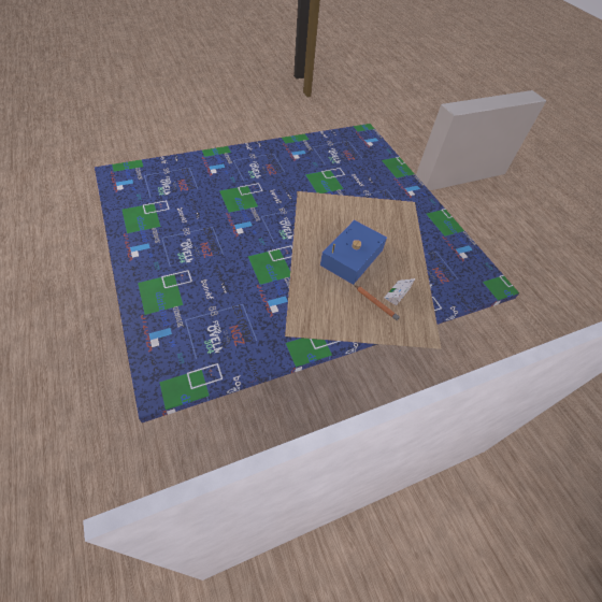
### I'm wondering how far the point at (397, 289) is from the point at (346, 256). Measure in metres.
0.16 m

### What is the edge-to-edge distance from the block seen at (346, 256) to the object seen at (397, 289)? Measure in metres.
0.09 m

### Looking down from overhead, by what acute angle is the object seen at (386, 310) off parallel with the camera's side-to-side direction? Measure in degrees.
45°

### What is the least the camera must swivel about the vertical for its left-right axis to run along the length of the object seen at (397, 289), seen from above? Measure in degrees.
52°

